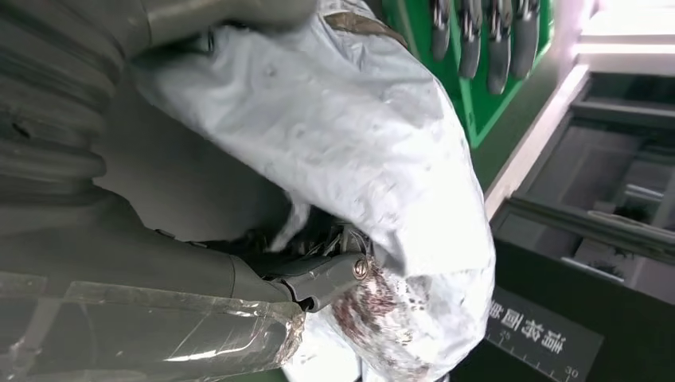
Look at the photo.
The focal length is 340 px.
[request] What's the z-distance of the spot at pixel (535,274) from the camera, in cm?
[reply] 30.6 cm from the camera.
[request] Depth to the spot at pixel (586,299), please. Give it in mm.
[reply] Depth: 279 mm.
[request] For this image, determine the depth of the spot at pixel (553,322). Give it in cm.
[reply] Estimated at 27.7 cm.
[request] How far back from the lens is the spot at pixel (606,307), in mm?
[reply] It's 270 mm away.
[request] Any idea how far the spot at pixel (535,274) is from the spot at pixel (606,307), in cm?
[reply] Around 5.4 cm, point to point.
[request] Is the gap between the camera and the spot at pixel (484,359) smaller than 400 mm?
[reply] Yes.
